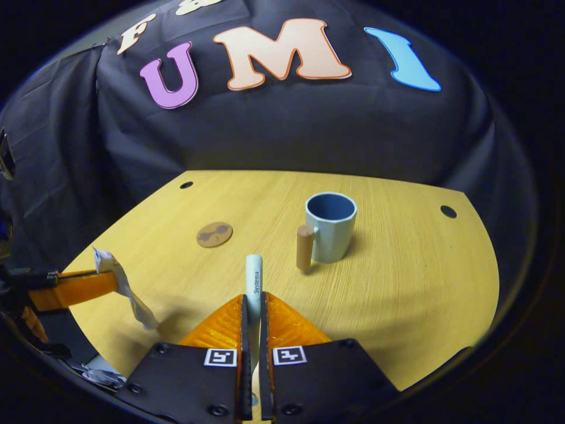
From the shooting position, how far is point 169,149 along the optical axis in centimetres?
57.7

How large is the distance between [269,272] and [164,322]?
20.3cm

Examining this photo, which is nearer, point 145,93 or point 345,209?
point 345,209

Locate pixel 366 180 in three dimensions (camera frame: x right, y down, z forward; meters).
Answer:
(0.263, -0.109, 0.535)

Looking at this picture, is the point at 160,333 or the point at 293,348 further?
the point at 160,333

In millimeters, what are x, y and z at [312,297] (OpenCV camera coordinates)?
(48, 140, 248)

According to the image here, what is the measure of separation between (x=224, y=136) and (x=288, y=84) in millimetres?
287

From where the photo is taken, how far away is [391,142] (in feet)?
1.449

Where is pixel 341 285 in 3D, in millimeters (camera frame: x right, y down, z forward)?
(94, 126, 259)

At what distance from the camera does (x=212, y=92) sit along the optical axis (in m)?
0.447

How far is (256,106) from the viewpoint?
48.3cm

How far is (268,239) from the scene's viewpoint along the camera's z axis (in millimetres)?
365

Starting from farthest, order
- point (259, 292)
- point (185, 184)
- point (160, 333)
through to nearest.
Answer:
1. point (185, 184)
2. point (160, 333)
3. point (259, 292)

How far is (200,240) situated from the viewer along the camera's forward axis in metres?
0.373

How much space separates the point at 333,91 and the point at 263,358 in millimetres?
577

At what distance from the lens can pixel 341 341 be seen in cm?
6.4

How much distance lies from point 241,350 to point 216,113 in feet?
2.114

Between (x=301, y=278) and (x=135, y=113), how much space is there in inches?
31.26

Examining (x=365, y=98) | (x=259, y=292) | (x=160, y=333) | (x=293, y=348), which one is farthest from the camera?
(x=365, y=98)

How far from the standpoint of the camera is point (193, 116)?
502mm

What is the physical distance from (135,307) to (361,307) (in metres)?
0.303

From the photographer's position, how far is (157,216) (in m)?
0.484

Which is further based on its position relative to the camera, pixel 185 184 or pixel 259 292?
pixel 185 184
